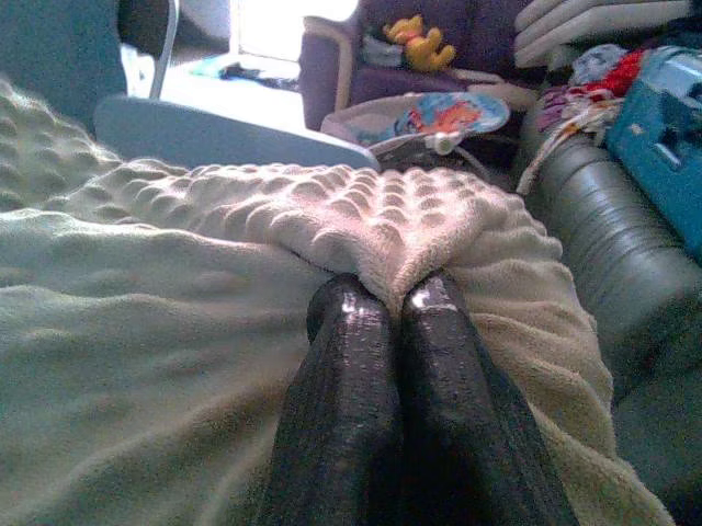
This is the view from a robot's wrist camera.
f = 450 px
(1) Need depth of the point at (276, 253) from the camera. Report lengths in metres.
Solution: Maybe 0.113 m.
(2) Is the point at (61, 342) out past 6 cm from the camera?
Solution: yes
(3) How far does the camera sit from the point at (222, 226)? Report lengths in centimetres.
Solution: Depth: 13.4 cm.
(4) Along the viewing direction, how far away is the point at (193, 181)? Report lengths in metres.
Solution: It's roughly 0.170 m from the lens.
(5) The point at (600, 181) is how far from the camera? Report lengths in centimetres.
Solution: 103.4 cm, roughly.
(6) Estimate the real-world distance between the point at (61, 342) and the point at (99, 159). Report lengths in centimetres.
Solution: Roughly 12.5 cm in a straight line.
